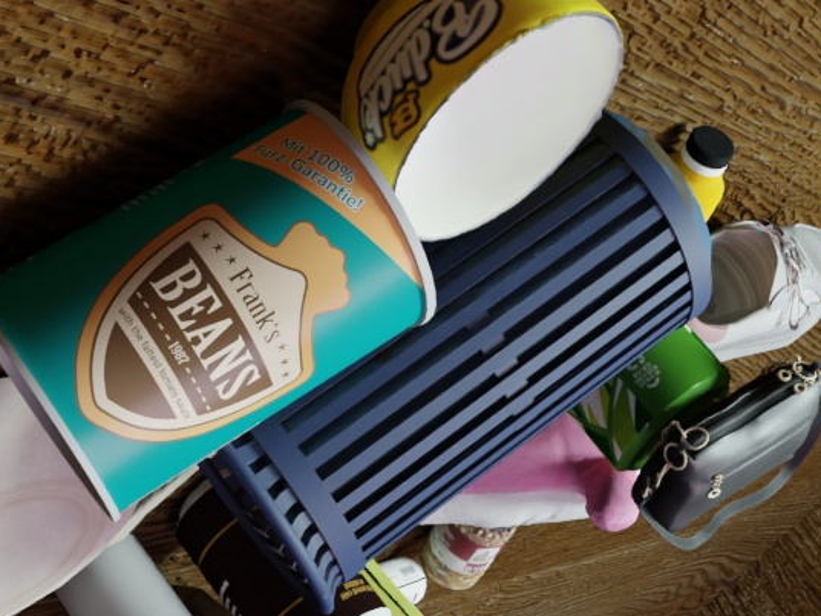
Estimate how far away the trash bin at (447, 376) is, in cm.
66.6
